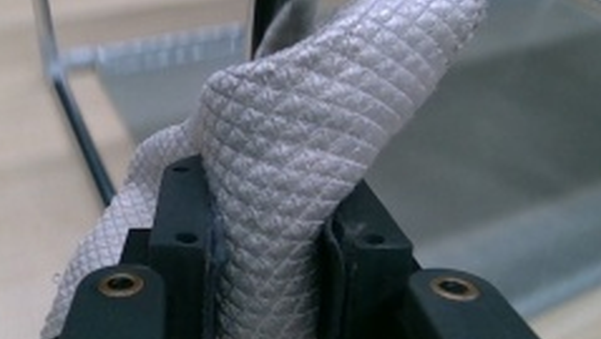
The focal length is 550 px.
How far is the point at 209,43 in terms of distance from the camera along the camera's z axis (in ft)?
1.299

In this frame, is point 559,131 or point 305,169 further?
point 559,131

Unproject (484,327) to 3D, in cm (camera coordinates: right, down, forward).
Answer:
(2.1, 1.9, 6.8)

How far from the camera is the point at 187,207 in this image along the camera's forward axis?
8.8 centimetres

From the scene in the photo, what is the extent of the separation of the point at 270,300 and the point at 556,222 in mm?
251

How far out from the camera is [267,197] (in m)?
0.089

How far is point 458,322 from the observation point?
6.9 centimetres

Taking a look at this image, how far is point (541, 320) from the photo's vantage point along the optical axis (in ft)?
0.824

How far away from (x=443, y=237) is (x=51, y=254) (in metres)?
0.186

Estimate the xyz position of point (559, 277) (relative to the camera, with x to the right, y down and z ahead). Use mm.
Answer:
(117, 50, 272)

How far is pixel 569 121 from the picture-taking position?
38.3 centimetres

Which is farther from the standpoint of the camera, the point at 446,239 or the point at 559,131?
the point at 559,131

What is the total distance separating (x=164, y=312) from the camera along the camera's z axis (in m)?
0.066

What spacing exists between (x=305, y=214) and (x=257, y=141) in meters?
0.014

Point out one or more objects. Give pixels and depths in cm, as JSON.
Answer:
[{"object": "bunched white cloth", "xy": [282, 164], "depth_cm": 8.9}]

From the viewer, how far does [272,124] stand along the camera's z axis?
0.292 feet

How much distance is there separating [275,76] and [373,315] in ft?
0.130

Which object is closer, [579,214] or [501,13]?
[579,214]
